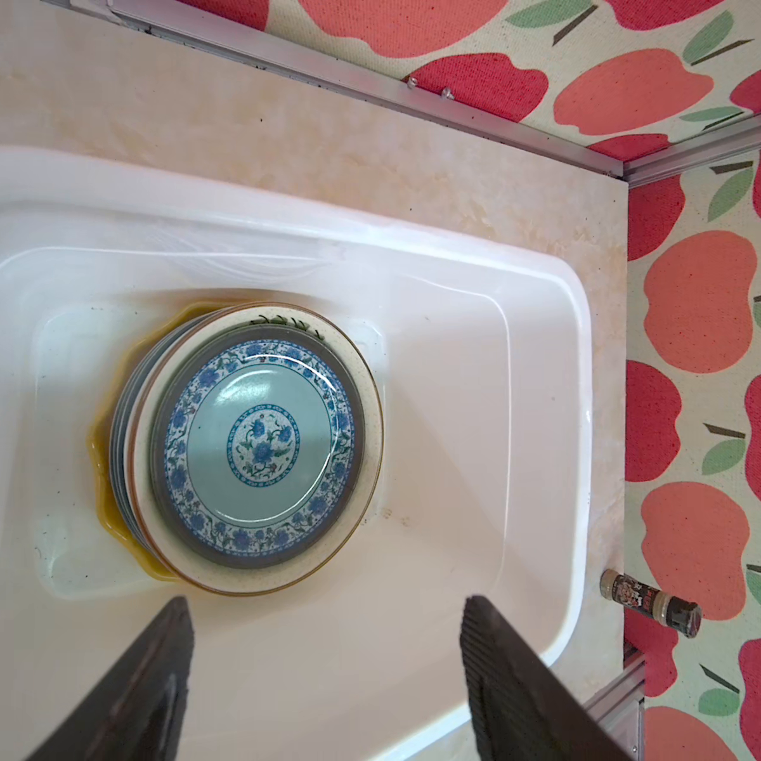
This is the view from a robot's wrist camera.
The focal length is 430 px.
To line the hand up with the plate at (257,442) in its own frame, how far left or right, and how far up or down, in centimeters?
Left: 5 cm, down: 8 cm
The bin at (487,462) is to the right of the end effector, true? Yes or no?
Yes
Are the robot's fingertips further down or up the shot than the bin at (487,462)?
Down
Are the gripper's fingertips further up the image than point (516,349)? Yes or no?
No
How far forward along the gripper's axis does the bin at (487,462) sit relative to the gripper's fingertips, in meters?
About 0.19 m
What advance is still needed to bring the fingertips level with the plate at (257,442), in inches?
About 7 in
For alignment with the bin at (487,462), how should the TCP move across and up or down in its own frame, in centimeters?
Right: 12 cm, down: 11 cm
